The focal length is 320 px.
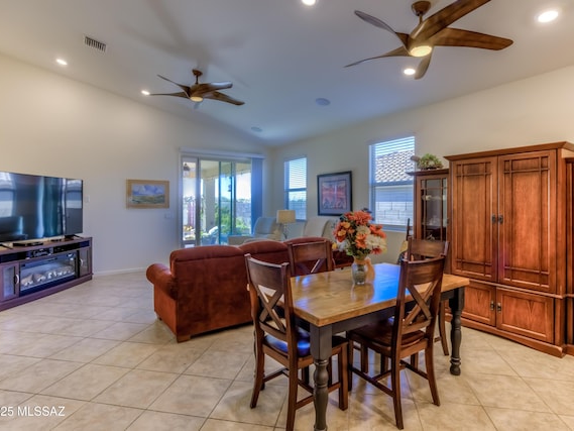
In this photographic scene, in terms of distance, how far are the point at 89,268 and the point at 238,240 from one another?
104 inches

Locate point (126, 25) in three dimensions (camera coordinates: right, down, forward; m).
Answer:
(-1.92, -2.28, 3.87)

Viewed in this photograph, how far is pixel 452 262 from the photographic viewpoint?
3.41m

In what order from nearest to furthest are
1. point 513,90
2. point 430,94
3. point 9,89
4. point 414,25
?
point 414,25 < point 513,90 < point 430,94 < point 9,89

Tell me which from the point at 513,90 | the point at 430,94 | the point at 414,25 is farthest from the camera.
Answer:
the point at 430,94

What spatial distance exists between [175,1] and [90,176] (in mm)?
3939

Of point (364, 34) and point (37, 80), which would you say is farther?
point (37, 80)

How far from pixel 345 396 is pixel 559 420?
1.30 metres

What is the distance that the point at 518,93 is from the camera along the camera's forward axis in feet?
11.3

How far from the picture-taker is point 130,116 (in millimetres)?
6318

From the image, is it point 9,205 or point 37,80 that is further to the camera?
point 37,80

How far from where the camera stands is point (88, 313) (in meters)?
3.96

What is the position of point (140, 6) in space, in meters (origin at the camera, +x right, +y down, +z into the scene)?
(-1.56, -2.23, 3.44)

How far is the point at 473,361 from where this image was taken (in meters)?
2.58

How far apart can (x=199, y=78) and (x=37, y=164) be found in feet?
10.2

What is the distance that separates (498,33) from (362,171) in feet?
9.69

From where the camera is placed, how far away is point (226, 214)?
746 centimetres

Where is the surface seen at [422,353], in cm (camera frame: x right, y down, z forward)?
(123, 125, 281)

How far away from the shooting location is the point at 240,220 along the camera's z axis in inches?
301

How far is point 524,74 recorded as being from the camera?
3303mm

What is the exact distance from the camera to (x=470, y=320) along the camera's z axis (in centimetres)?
326

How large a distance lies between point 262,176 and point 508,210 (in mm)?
5727

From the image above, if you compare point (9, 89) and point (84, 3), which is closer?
point (84, 3)
